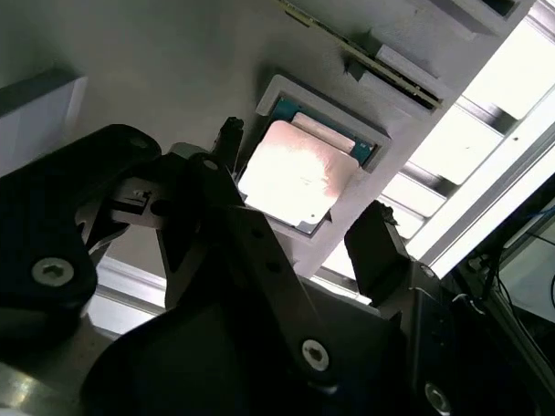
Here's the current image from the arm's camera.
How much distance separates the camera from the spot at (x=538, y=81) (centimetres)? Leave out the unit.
15.7
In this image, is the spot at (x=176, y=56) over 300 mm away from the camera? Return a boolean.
false
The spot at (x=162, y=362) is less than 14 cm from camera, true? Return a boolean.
true
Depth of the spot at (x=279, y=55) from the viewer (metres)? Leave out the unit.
0.144
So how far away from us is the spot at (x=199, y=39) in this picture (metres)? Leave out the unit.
0.141
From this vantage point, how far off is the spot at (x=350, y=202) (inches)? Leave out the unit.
7.1
